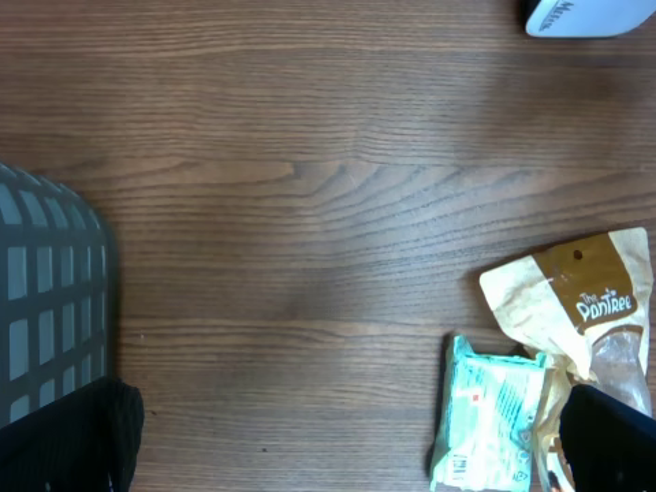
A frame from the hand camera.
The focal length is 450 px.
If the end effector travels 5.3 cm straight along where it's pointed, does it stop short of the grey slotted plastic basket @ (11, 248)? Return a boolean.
True
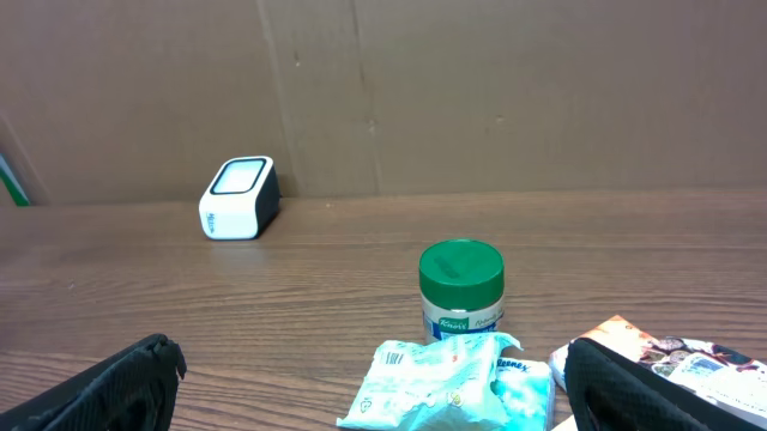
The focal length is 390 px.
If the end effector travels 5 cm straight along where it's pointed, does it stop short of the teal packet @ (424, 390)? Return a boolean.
True
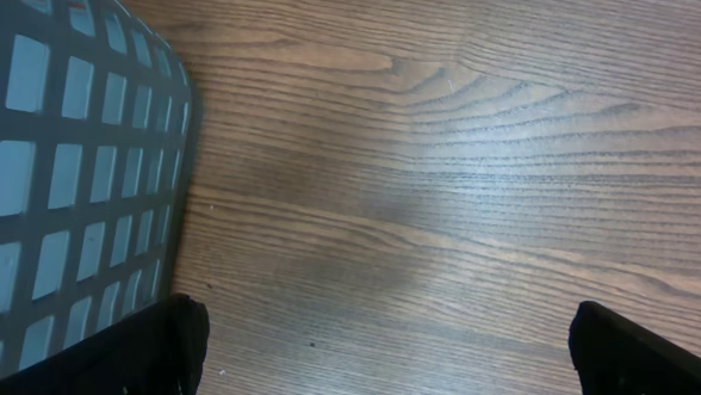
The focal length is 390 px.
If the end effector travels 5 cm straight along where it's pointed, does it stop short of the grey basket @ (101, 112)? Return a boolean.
True
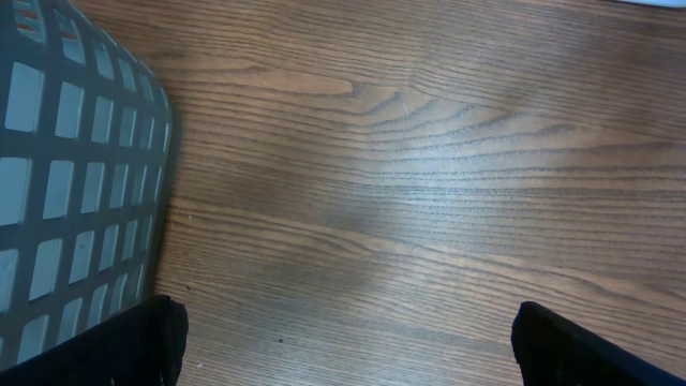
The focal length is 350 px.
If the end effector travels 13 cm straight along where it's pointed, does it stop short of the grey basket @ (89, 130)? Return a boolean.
False
